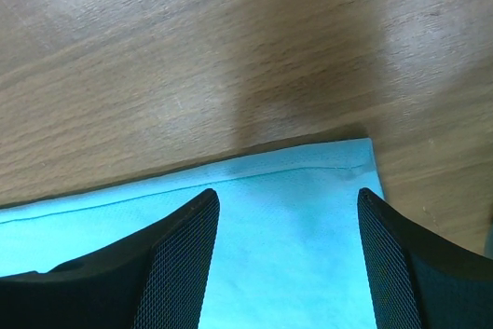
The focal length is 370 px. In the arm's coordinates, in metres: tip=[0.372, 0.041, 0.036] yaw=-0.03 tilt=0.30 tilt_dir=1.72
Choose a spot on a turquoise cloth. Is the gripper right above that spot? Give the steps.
Turquoise cloth: at (286, 305)
Going straight down, the gripper lands at: (289, 166)
Error right in the picture ≈ -0.006 m
Error up in the picture ≈ -0.113 m
Picture right, in the arm's axes = (cos(yaw), sin(yaw)) = (cos(-0.03), sin(-0.03)) = (1.000, -0.030)
Picture up, in the arm's axes = (-sin(yaw), cos(yaw)) = (0.030, 1.000)
Move = error right · picture right + error up · picture up = -0.006 · (1.000, -0.030) + (-0.113) · (0.030, 1.000) = (-0.009, -0.113) m
New position = tip + move = (0.372, 0.041) + (-0.009, -0.113) = (0.363, -0.072) m
Distance to move = √((-0.009)² + (-0.113)²) = 0.113 m
Lined up (within 0.02 m)? 0.113 ≥ 0.02, so no
